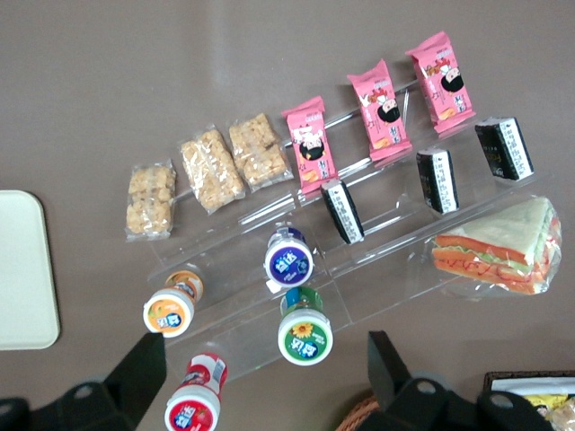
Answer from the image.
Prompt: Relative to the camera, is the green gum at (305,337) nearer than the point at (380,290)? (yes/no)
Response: yes

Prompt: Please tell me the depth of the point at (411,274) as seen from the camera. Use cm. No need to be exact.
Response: Its depth is about 58 cm.

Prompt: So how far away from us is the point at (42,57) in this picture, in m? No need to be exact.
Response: It's roughly 0.50 m from the lens.

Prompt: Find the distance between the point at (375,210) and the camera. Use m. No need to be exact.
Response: 0.56 m, roughly.

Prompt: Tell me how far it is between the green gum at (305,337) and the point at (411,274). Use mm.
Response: The distance is about 301 mm.

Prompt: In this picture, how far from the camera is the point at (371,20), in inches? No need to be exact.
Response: 20 in, roughly.

